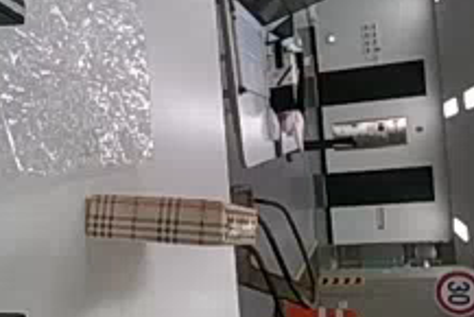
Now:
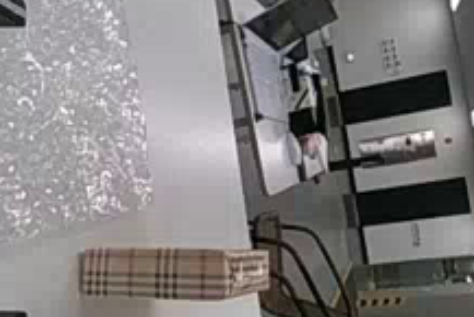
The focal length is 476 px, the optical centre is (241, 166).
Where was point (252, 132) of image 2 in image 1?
[234, 104]
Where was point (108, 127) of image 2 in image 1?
[117, 84]
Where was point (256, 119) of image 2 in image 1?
[240, 92]
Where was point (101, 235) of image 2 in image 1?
[103, 184]
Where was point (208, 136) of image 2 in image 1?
[201, 101]
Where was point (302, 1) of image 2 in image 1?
out of view
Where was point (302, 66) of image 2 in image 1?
[286, 44]
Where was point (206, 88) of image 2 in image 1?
[200, 56]
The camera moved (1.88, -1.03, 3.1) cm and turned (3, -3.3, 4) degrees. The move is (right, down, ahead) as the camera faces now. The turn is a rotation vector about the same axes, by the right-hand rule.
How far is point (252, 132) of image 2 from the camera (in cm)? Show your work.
Match in image 1: (234, 104)
Lens distortion: small
Corrected for the turn = (234, 104) rotated by (-3, 3.3, -4) degrees = (258, 129)
Disparity in x = 258 - 252 = 6 px, too small to triangulate
Estimated depth ≈ 121.7 cm
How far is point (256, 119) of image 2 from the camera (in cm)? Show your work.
Match in image 1: (240, 92)
Lens distortion: small
Corrected for the turn = (240, 92) rotated by (-3, 3.3, -4) degrees = (263, 117)
Disparity in x = 263 - 256 = 7 px, too small to triangulate
Estimated depth ≈ 123.6 cm
